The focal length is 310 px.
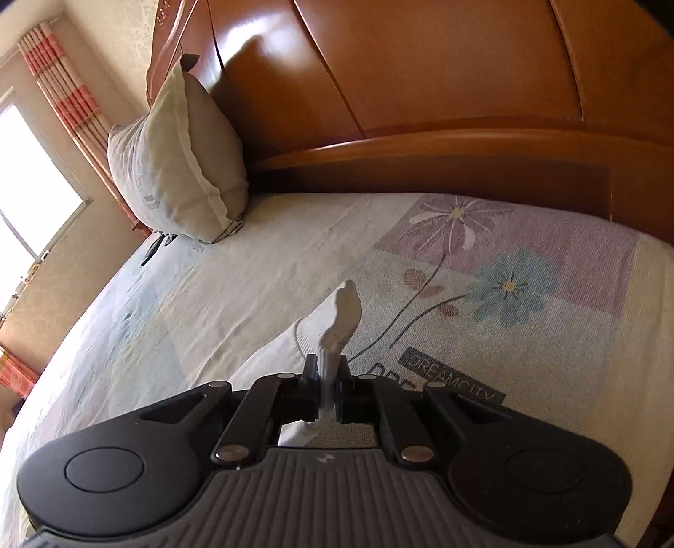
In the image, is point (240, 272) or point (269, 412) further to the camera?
point (240, 272)

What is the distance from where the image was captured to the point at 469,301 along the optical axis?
198 millimetres

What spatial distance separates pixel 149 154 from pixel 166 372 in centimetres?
40.3

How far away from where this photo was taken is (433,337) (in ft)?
0.635

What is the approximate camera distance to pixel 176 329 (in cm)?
42.1

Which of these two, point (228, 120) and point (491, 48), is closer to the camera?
point (491, 48)

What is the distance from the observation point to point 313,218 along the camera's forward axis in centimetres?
41.8

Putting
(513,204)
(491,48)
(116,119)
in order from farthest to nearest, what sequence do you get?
(116,119) → (513,204) → (491,48)

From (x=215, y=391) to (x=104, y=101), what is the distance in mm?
2631

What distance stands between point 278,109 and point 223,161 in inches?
6.03

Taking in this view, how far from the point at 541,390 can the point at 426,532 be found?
138 millimetres

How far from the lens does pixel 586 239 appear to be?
0.169m

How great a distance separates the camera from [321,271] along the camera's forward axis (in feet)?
1.043

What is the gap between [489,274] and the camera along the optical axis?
0.664ft

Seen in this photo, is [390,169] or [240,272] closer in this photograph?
[390,169]

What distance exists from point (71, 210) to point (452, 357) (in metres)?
2.636

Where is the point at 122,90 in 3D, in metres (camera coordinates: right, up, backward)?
(-1.503, 1.469, -1.588)

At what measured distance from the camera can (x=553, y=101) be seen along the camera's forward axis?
0.149m

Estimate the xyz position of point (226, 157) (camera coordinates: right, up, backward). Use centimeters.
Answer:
(-18.4, 24.1, -51.7)

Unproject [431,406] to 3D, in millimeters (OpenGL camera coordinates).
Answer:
(30, -33, -81)

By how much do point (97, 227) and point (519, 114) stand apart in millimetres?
2543

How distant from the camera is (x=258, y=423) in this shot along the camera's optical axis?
68 millimetres

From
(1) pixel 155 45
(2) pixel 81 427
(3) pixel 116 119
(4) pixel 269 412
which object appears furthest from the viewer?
(3) pixel 116 119
